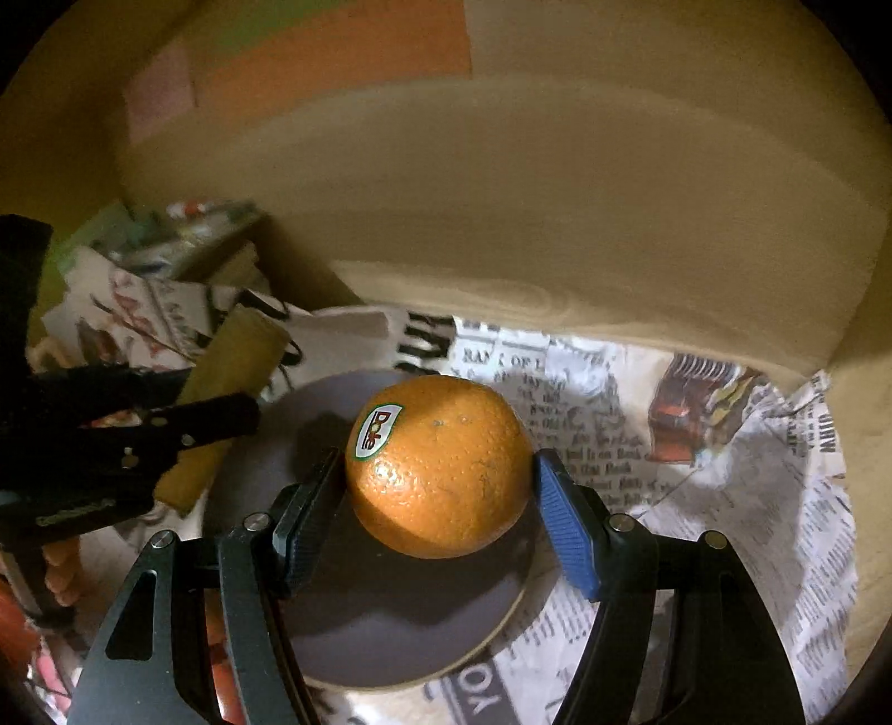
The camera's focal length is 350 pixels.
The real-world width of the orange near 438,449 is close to 2 inches.
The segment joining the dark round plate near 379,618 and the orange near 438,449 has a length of 4 inches.
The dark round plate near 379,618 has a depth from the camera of 5 inches.
